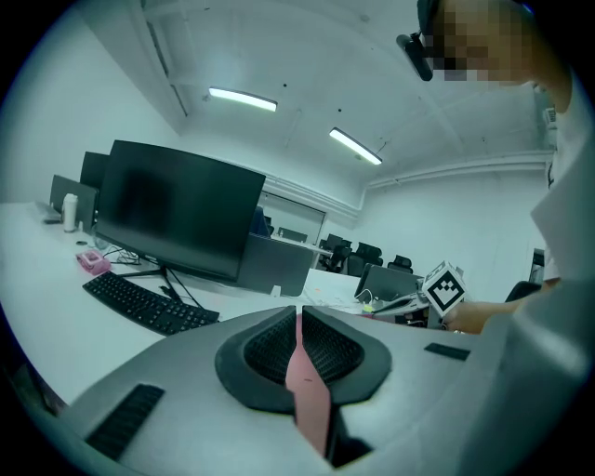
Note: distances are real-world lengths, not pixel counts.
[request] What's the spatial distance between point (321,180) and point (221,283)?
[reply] I get 369.4 centimetres.
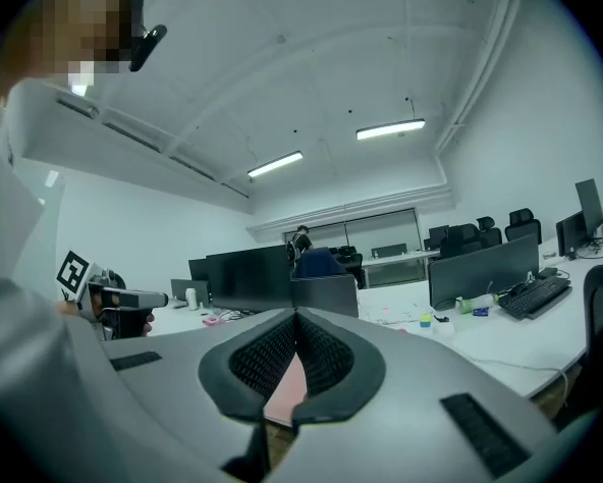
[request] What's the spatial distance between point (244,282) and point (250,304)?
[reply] I get 12.8 centimetres.
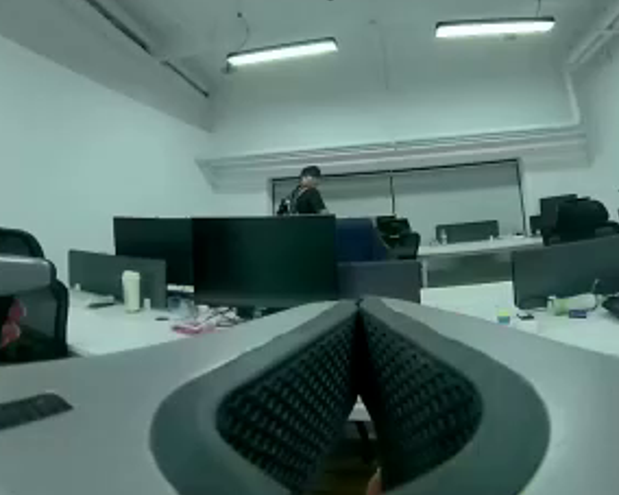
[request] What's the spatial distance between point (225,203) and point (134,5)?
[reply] I get 295.5 centimetres.
